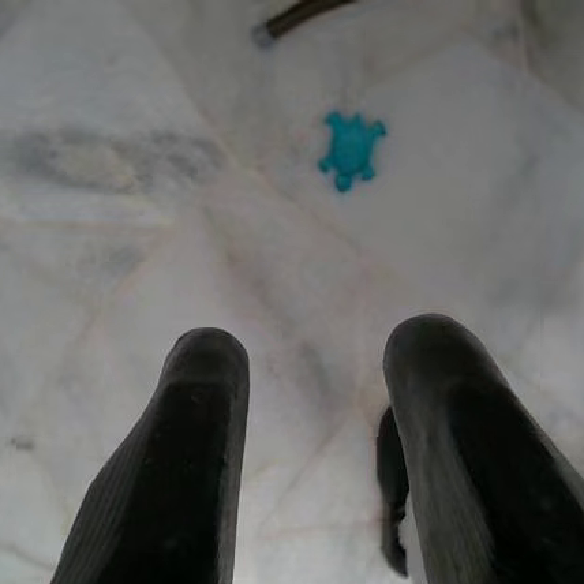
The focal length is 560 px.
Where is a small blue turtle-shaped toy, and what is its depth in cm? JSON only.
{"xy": [351, 148], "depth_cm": 64.5}
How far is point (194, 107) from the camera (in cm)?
68.0
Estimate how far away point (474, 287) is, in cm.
65.1
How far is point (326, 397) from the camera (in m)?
0.655
